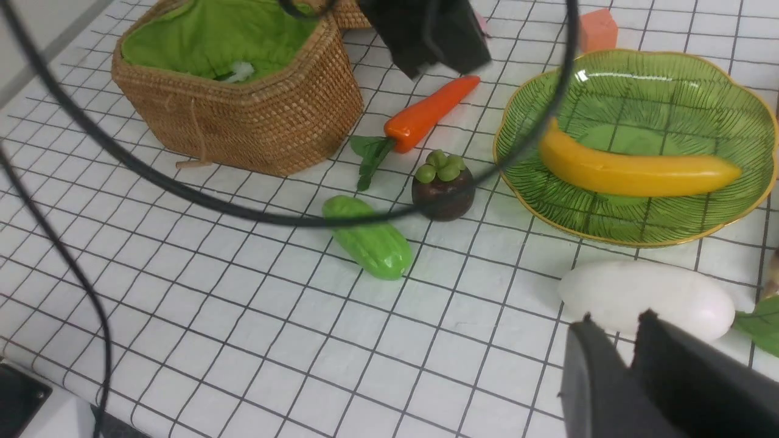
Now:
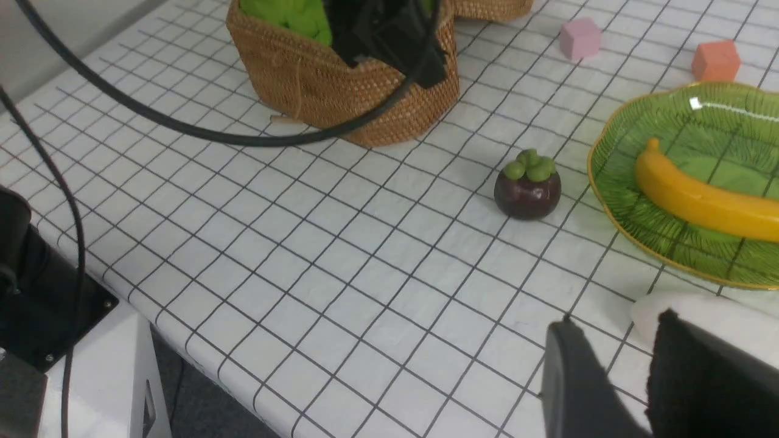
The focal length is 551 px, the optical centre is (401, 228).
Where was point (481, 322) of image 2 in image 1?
[422, 331]
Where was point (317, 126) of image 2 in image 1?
[228, 164]
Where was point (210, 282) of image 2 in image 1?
[145, 348]
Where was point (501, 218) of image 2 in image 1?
[425, 223]
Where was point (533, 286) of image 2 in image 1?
[466, 284]
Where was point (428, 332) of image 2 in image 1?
[373, 352]
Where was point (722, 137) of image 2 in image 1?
[614, 103]
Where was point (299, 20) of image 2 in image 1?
[188, 60]
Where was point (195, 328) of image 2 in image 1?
[137, 399]
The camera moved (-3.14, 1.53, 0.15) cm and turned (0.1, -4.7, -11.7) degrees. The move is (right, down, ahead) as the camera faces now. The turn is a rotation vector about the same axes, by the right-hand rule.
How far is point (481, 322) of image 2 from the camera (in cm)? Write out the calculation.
In image 1: (422, 331)
Lens distortion: small
Without the rotation = (422, 331) rotated by (-0.1, 4.7, 11.7) degrees = (446, 339)
Disparity in x = 446 − 481 = -35 px
Pixels from centre = 446 − 401 = 45 px
Depth = (focal length × move right − pixels from centre × move ahead) ÷ disparity = (551 × (-3.14) − 45 × 0.15) ÷ (-35) = (-1730.14 − 6.75) ÷ (-35) = -1736.89 ÷ (-35) = 49.6 cm
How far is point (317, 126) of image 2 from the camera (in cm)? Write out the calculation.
In image 1: (228, 164)
Lens distortion: small
Without the rotation = (228, 164) rotated by (-0.1, 4.7, 11.7) degrees = (292, 138)
Disparity in x = 292 − 317 = -25 px
Pixels from centre = 292 − 401 = -109 px
Depth = (focal length × move right − pixels from centre × move ahead) ÷ disparity = (551 × (-3.14) − (-109) × 0.15) ÷ (-25) = (-1730.14 − (-16.35)) ÷ (-25) = -1713.79 ÷ (-25) = 68.6 cm
